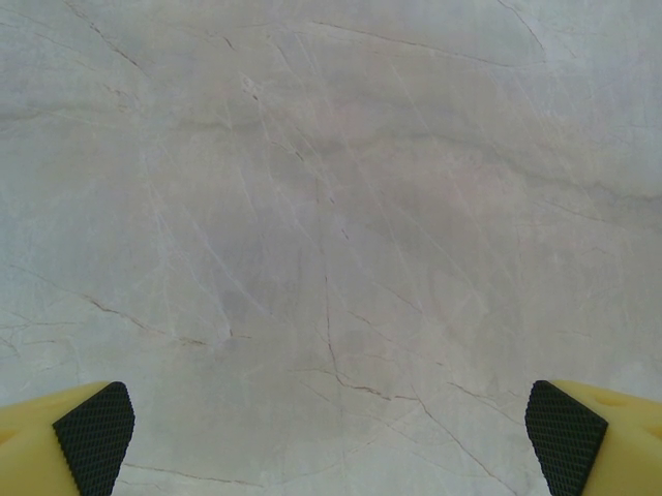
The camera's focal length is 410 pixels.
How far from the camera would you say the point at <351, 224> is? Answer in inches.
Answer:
It's 6.9 in away.
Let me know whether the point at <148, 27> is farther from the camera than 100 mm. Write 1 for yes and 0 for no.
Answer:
1
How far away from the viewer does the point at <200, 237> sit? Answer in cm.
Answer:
Around 16.5 cm.
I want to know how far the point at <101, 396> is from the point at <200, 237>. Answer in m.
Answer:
It comes to 0.090 m.
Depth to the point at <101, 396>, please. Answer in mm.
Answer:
82 mm, roughly.
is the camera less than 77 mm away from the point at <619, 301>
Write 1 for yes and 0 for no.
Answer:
0
